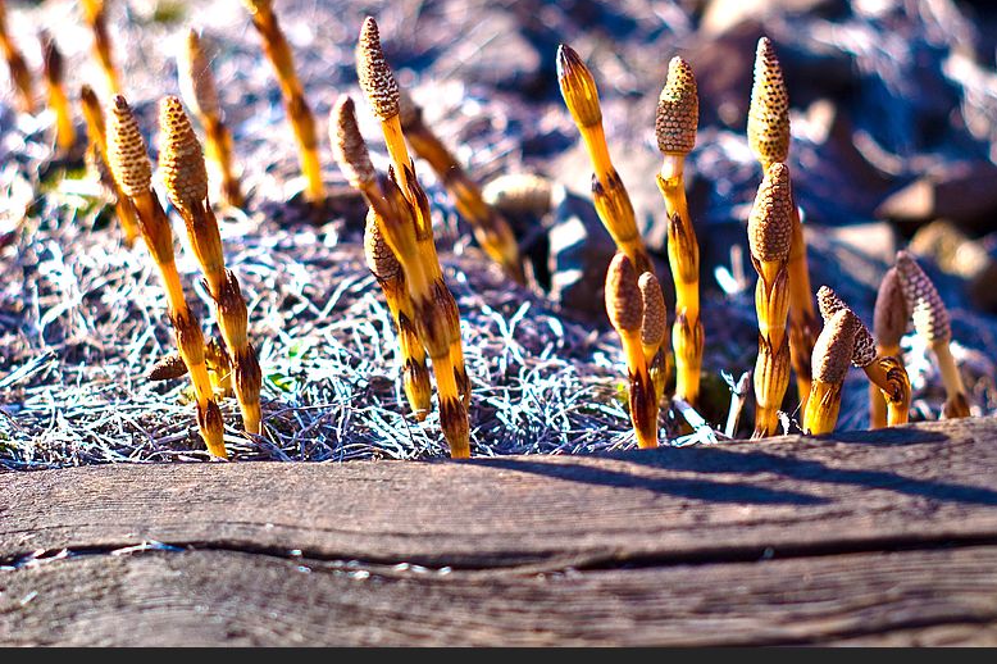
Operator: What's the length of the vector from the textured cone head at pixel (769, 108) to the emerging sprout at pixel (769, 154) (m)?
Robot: about 0.018 m
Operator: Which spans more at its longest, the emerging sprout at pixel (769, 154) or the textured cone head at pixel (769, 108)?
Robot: the emerging sprout
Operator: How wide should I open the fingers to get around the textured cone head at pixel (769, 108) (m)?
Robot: about 0.015 m
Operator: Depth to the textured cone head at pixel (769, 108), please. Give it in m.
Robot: about 0.611 m
